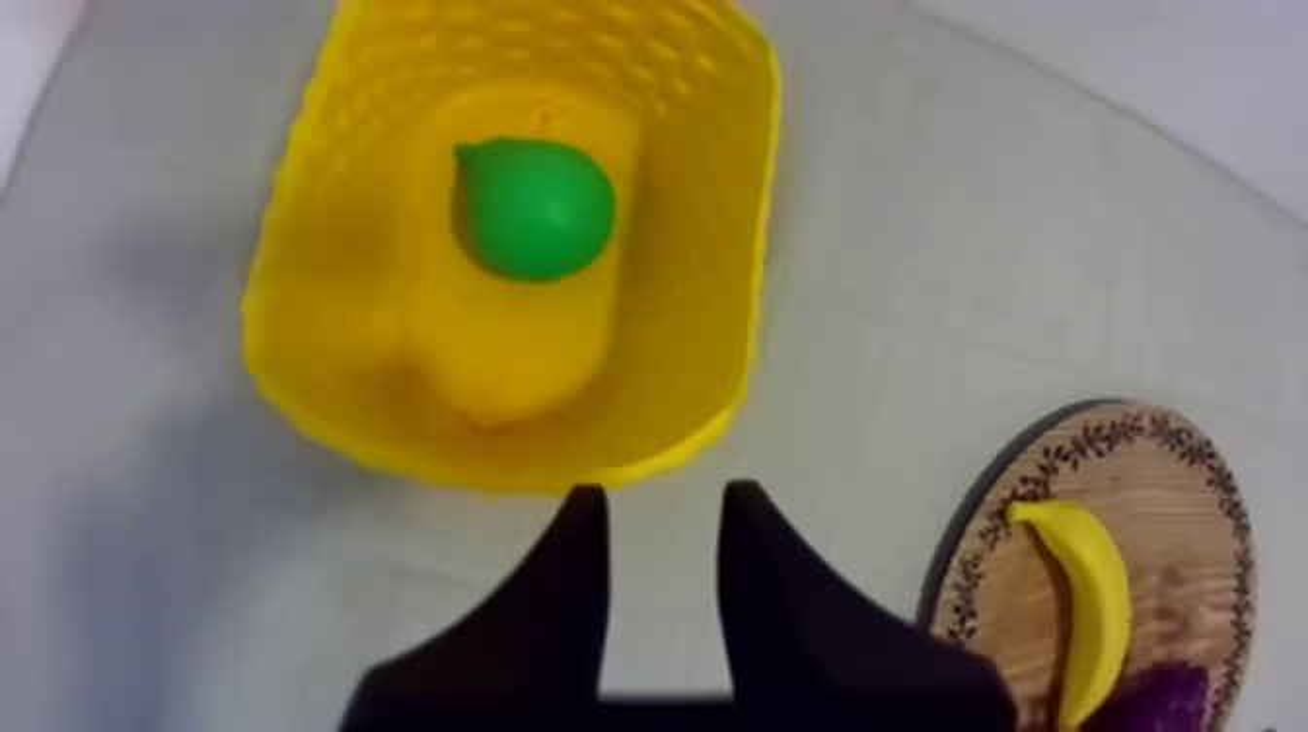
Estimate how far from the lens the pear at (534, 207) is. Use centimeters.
34.6 cm.
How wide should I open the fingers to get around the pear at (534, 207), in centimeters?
7.3 cm.
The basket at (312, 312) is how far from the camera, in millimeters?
291 mm.
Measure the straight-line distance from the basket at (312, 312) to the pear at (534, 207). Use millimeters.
115 mm.
